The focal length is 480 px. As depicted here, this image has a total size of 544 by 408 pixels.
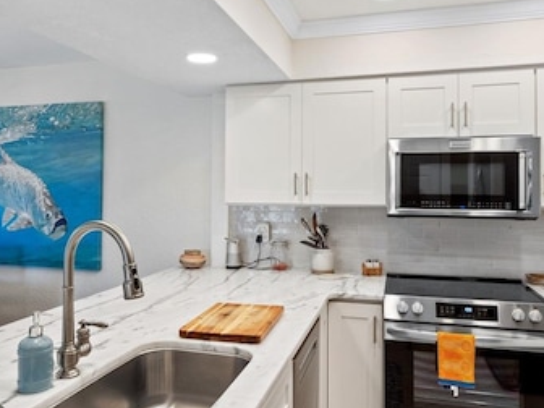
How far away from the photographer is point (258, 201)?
3025 millimetres

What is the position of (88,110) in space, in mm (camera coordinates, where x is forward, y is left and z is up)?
(3652, 1427, 725)

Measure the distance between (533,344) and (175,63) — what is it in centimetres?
225

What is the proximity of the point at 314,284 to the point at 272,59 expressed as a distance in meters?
1.27

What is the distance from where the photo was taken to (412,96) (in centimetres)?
278

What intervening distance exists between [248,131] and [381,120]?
819 millimetres

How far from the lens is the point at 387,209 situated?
8.98 ft

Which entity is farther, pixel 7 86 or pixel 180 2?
pixel 7 86

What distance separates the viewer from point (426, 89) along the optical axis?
2.75 m

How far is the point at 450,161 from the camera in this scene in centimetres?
262

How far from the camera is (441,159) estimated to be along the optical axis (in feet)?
8.63

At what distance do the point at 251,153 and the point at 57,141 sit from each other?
1.72m

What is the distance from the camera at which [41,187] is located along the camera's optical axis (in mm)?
3766

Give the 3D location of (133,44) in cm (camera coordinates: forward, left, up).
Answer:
(224, 66, 76)

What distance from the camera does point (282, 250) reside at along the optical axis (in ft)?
10.6

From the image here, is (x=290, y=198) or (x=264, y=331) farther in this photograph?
(x=290, y=198)

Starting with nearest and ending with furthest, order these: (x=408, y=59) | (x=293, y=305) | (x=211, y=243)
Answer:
(x=293, y=305) < (x=408, y=59) < (x=211, y=243)

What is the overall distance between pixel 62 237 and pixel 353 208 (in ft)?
7.44

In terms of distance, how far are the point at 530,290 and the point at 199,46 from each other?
6.93 feet

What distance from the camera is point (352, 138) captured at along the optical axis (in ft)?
9.42

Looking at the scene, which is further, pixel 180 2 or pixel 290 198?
pixel 290 198

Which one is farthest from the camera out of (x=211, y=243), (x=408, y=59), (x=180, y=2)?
(x=211, y=243)

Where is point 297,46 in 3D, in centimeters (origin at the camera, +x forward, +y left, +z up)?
(295, -15, 98)
